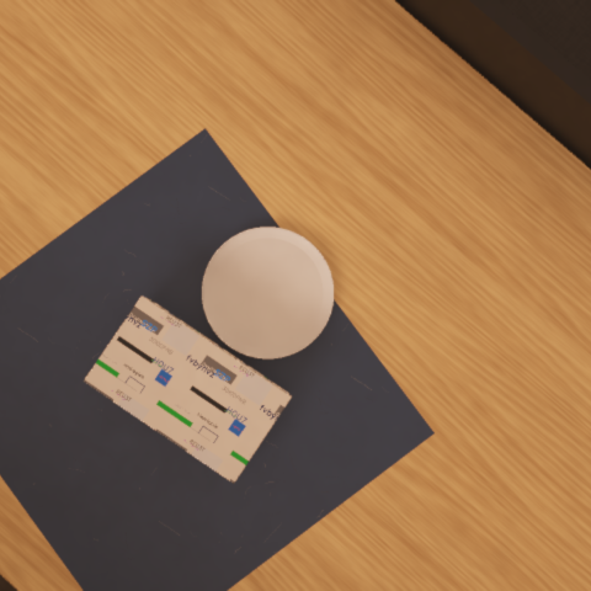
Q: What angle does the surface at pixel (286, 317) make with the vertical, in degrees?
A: About 90°.
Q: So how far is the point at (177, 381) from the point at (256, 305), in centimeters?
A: About 14.3 cm.
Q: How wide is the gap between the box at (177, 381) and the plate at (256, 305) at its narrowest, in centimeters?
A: About 0.6 cm.
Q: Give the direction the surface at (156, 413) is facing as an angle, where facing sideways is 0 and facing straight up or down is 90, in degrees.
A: About 90°.
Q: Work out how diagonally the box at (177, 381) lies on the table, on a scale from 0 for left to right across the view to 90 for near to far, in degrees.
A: About 34°.
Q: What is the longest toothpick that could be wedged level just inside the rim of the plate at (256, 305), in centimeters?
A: About 15.2 cm.
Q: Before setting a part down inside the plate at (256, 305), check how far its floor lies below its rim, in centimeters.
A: About 0.9 cm.
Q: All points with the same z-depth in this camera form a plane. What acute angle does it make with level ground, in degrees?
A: About 4°.
